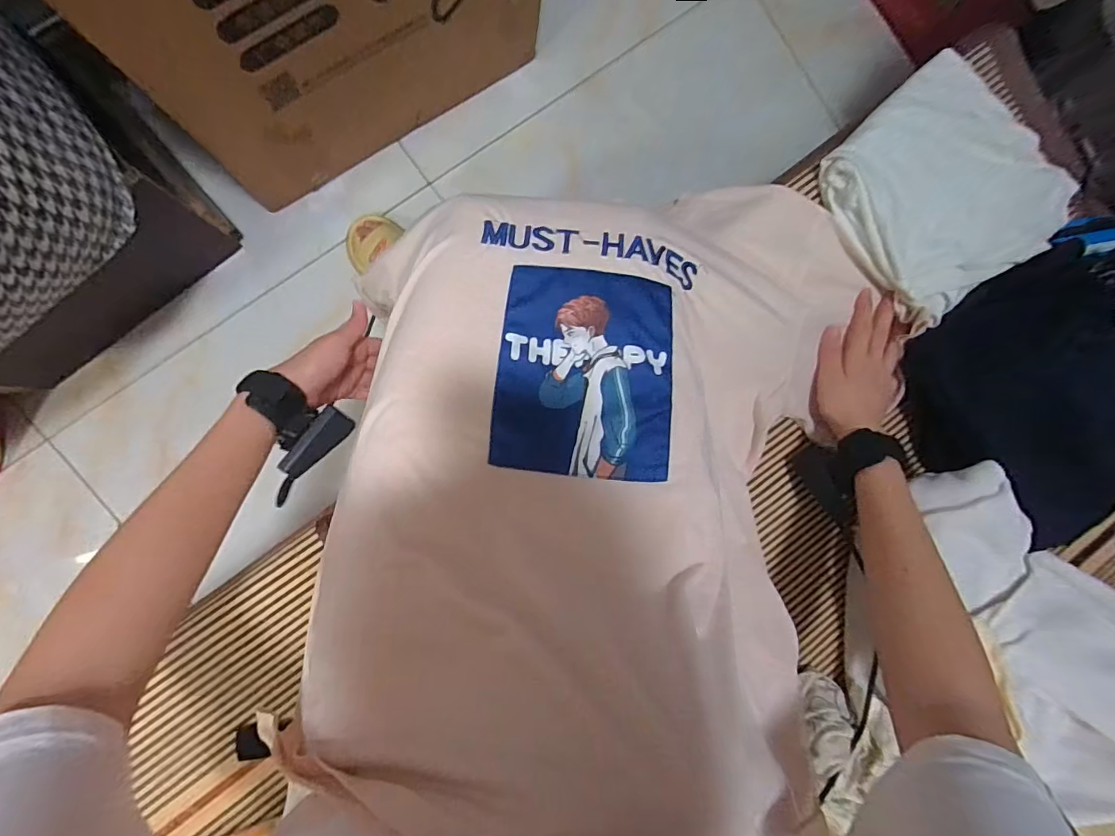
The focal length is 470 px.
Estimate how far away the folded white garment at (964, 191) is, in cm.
48.7
